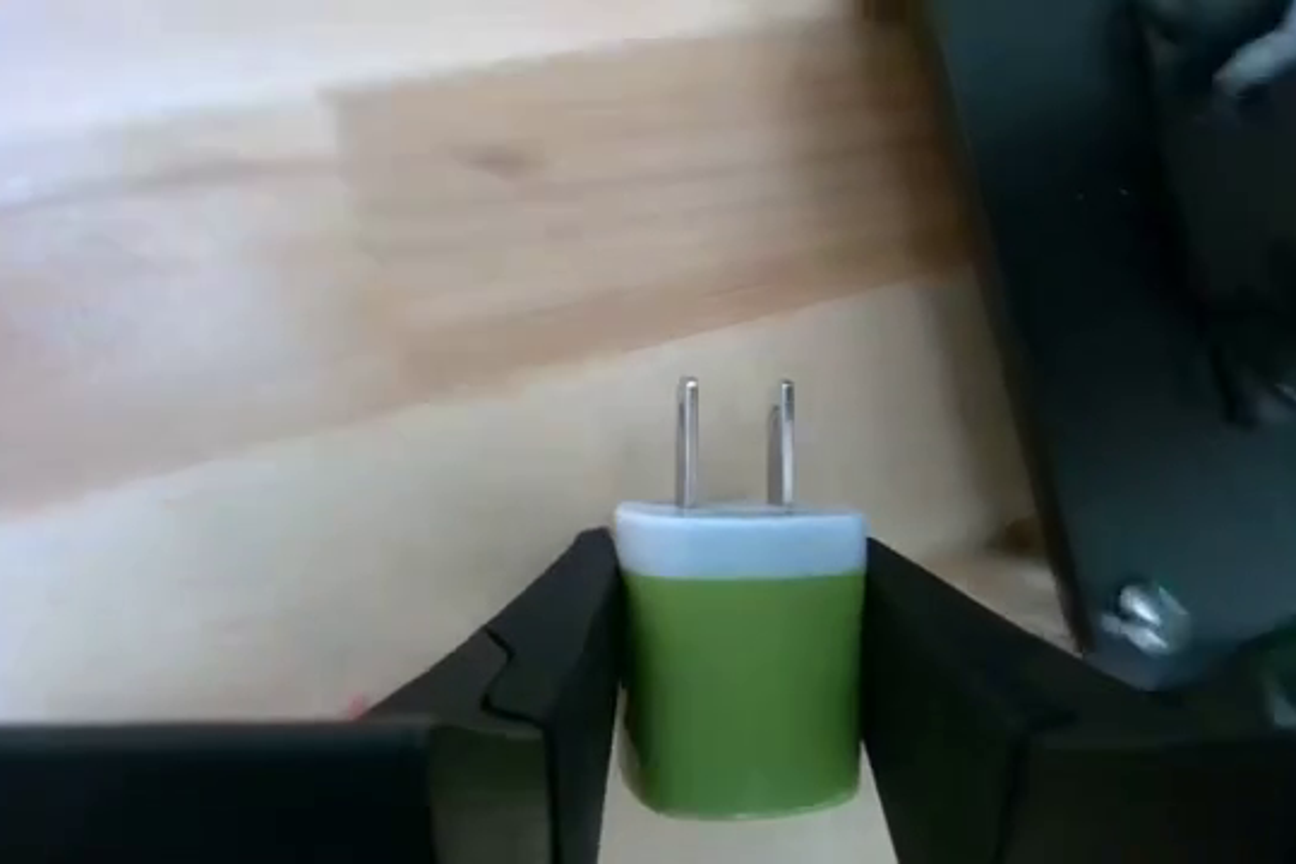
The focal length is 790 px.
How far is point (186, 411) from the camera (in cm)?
10.2
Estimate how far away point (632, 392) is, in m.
0.119
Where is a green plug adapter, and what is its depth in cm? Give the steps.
Pixel: (742, 673)
Edge pixels: (627, 600), (865, 600)
Apparent size = 865 − 627 = 238 px
Actual size ≈ 2.8 cm
Depth = focal length × actual size / apparent size = 790 × 2.8 / 238 = 9.3 cm
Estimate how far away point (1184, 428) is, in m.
0.117
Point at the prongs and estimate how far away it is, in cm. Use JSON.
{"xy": [690, 447], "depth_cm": 12.0}
